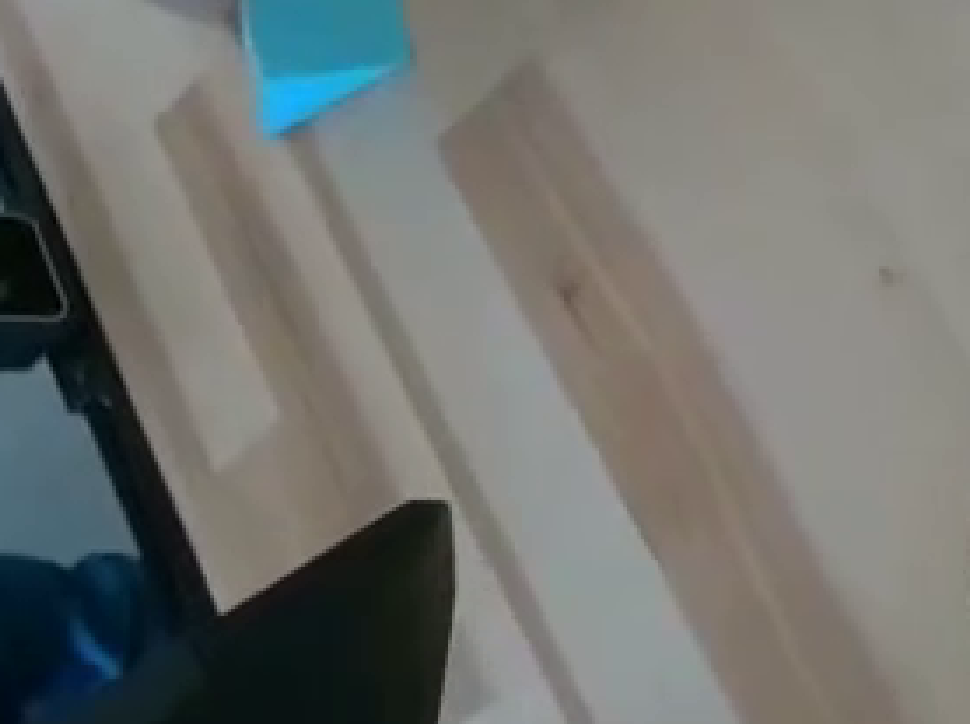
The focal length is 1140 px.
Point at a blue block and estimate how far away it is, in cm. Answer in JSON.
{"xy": [323, 22], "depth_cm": 31.0}
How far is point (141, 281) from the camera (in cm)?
36.5
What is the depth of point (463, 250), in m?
0.305
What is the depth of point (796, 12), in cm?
26.1
